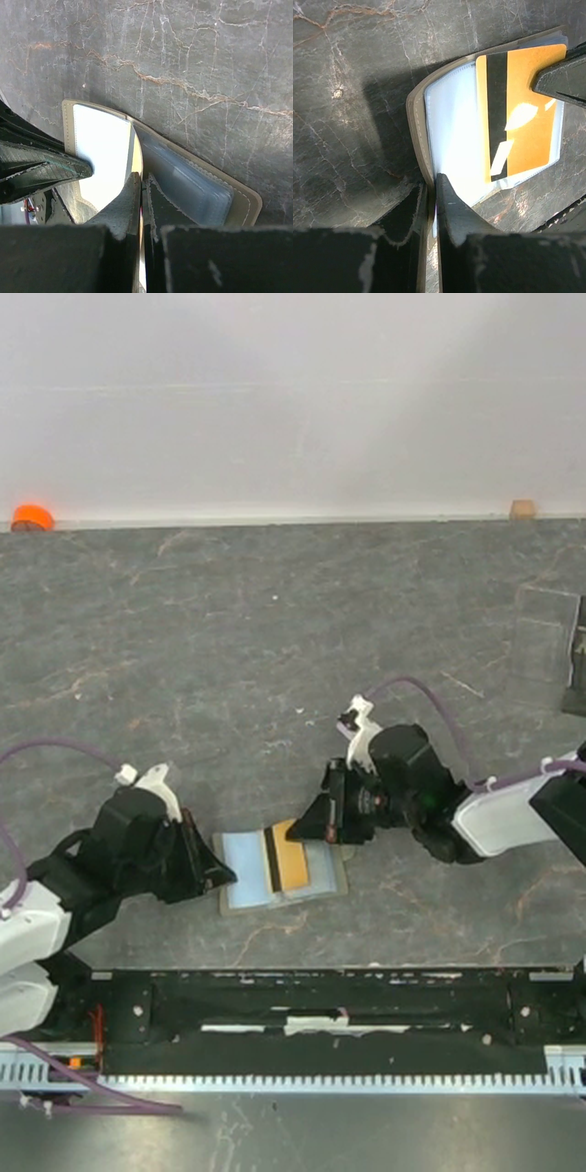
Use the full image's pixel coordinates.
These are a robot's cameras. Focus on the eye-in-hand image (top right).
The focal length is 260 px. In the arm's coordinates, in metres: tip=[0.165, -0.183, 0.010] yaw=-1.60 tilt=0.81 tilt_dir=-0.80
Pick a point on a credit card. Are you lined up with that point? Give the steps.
Credit card: at (521, 147)
Where the gripper would land if lowered vertically: (425, 176)
Gap right in the image: about 0.070 m
Gap up in the image: about 0.007 m
Image right, in the arm's axes = (cos(yaw), sin(yaw)) = (cos(-1.60), sin(-1.60)) = (-0.029, -1.000)
Image up, in the arm's axes = (-sin(yaw), cos(yaw)) = (1.000, -0.029)
Move = gap right * image right + gap up * image up = 0.070 * (-0.029, -1.000) + 0.007 * (1.000, -0.029) = (0.005, -0.070) m
Target = tip + move = (0.165, -0.183) + (0.005, -0.070) = (0.170, -0.253) m
Length of the move = sqrt(0.005^2 + (-0.070)^2) = 0.070 m
Lined up (within 0.02 m)? 0.070 >= 0.02, so no
